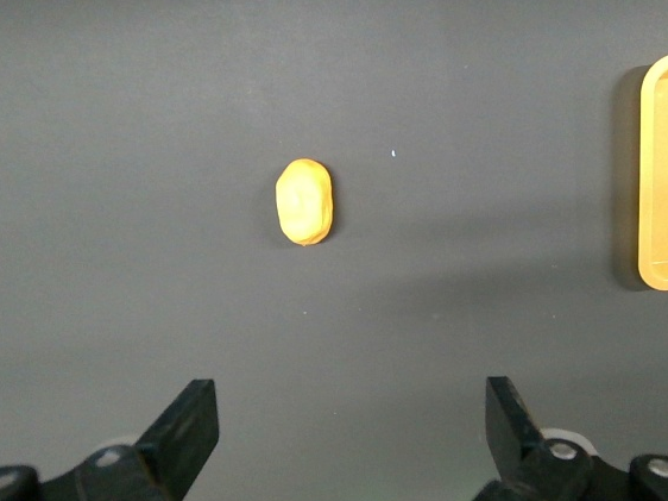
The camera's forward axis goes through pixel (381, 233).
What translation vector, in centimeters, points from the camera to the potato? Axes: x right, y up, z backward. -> (-7.8, 3.3, -47.6)
